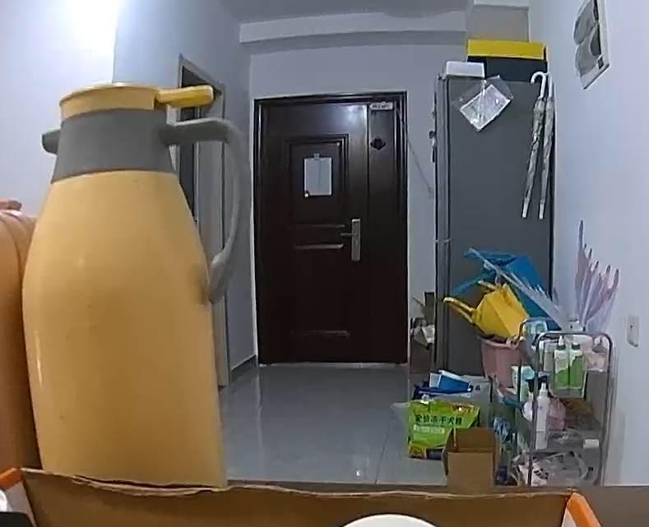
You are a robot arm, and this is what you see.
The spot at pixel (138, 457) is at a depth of 38 centimetres.
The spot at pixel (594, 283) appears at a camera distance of 204 centimetres.
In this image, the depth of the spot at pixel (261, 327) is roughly 483 centimetres.
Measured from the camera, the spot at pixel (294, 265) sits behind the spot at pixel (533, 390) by 279 centimetres.
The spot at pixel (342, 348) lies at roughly 471 centimetres from the camera.
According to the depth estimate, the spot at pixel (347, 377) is 437 centimetres from the camera.
